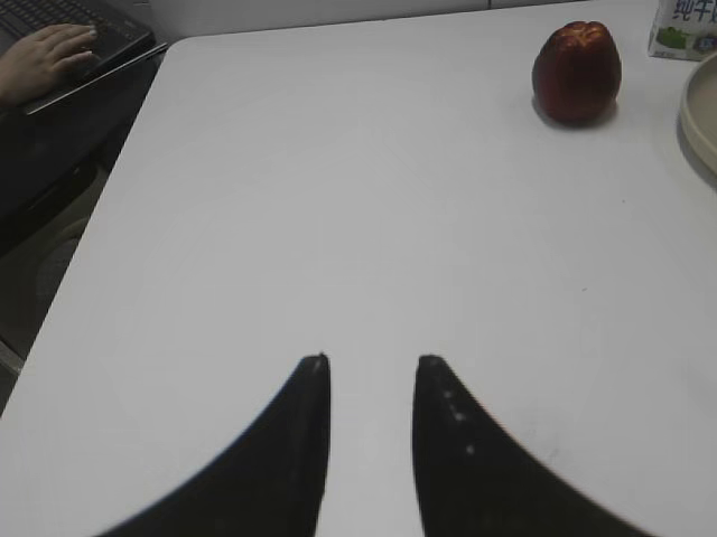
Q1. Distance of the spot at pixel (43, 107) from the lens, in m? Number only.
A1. 0.680

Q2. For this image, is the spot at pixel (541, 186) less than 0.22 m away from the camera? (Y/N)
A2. N

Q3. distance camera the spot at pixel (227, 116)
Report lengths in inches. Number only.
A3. 21.7

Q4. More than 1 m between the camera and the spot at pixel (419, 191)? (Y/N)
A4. N

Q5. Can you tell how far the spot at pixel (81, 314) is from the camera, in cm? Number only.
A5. 41.7

